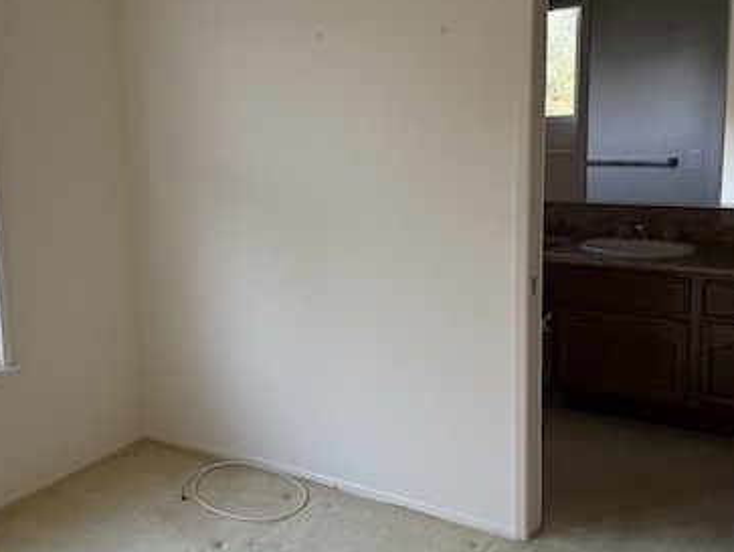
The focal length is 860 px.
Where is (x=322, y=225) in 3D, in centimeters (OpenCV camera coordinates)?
(-17, -20, 329)

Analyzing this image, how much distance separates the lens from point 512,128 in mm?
2840

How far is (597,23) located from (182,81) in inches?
85.2

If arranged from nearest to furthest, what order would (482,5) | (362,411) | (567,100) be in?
1. (482,5)
2. (362,411)
3. (567,100)

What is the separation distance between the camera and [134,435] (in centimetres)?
394

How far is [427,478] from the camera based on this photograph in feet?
10.8

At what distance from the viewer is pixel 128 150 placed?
3679 millimetres

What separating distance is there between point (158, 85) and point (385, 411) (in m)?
1.64

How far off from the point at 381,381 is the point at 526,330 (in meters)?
0.62

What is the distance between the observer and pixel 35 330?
133 inches

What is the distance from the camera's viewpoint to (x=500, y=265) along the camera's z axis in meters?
2.96

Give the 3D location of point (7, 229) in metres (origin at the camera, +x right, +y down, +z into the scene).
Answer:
(-1.40, -0.18, 3.20)

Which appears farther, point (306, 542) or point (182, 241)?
point (182, 241)

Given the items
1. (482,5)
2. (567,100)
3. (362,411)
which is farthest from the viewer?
(567,100)

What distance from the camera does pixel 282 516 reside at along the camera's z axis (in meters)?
3.27

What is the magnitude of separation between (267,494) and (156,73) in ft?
5.90

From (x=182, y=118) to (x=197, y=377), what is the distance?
1141 mm

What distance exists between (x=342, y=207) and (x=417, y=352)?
0.61 metres

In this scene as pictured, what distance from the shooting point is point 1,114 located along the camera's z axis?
10.2ft

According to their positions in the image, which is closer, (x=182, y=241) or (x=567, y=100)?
(x=182, y=241)

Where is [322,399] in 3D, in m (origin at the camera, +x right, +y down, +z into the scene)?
(-0.18, 0.49, 3.47)

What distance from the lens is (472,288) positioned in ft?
9.96
